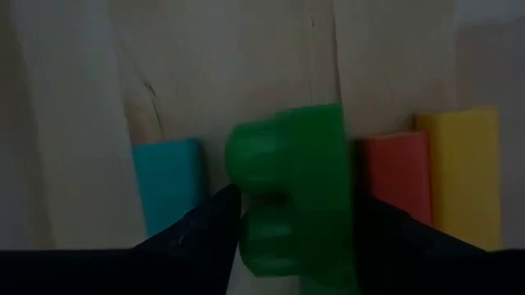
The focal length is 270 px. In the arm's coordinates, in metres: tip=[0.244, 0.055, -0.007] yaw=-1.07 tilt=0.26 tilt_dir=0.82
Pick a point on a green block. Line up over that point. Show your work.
Green block: at (291, 192)
Going straight down, the gripper lands at: (290, 194)
Gap right in the image ~ 0.000 m
Gap up in the image ~ 0.007 m
Image right, in the arm's axes = (cos(yaw), sin(yaw)) = (cos(-1.07), sin(-1.07)) = (0.480, -0.877)
Image up, in the arm's axes = (-sin(yaw), cos(yaw)) = (0.877, 0.480)
Move = gap right * image right + gap up * image up = 0.000 * (0.480, -0.877) + 0.007 * (0.877, 0.480) = (0.006, 0.003) m
Goal = tip + move = (0.244, 0.055) + (0.006, 0.003) = (0.250, 0.058) m
Distance to move = sqrt(0.006**2 + 0.003**2) = 0.007 m
Already lined up (within 0.02 m)? 0.007 < 0.02, so yes
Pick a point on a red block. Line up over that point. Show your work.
Red block: at (398, 180)
Going straight down, the gripper lands at: (290, 194)
Gap right in the image ~ 0.040 m
Gap up in the image ~ 0.008 m
Image right, in the arm's axes = (cos(yaw), sin(yaw)) = (cos(-1.07), sin(-1.07)) = (0.480, -0.877)
Image up, in the arm's axes = (-sin(yaw), cos(yaw)) = (0.877, 0.480)
Move = gap right * image right + gap up * image up = 0.040 * (0.480, -0.877) + 0.008 * (0.877, 0.480) = (0.026, -0.031) m
Goal = tip + move = (0.244, 0.055) + (0.026, -0.031) = (0.270, 0.024) m
Distance to move = sqrt(0.026**2 + (-0.031)**2) = 0.040 m
Already lined up (within 0.02 m)? 0.040 >= 0.02, so no
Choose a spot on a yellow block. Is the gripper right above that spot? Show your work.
Yellow block: at (459, 172)
Going straight down, the gripper lands at: (290, 194)
Gap right in the image ~ 0.064 m
Gap up in the image ~ 0.011 m
Image right, in the arm's axes = (cos(yaw), sin(yaw)) = (cos(-1.07), sin(-1.07)) = (0.480, -0.877)
Image up, in the arm's axes = (-sin(yaw), cos(yaw)) = (0.877, 0.480)
Move = gap right * image right + gap up * image up = 0.064 * (0.480, -0.877) + 0.011 * (0.877, 0.480) = (0.040, -0.051) m
Goal = tip + move = (0.244, 0.055) + (0.040, -0.051) = (0.284, 0.004) m
Distance to move = sqrt(0.040**2 + (-0.051)**2) = 0.065 m
Lined up (within 0.02 m)? 0.065 >= 0.02, so no
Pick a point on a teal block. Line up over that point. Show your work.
Teal block: at (169, 184)
Going straight down, the gripper lands at: (290, 194)
Gap right in the image ~ -0.046 m
Gap up in the image ~ 0.005 m
Image right, in the arm's axes = (cos(yaw), sin(yaw)) = (cos(-1.07), sin(-1.07)) = (0.480, -0.877)
Image up, in the arm's axes = (-sin(yaw), cos(yaw)) = (0.877, 0.480)
Move = gap right * image right + gap up * image up = -0.046 * (0.480, -0.877) + 0.005 * (0.877, 0.480) = (-0.018, 0.043) m
Goal = tip + move = (0.244, 0.055) + (-0.018, 0.043) = (0.226, 0.098) m
Distance to move = sqrt((-0.018)**2 + 0.043**2) = 0.047 m
Already lined up (within 0.02 m)? 0.047 >= 0.02, so no
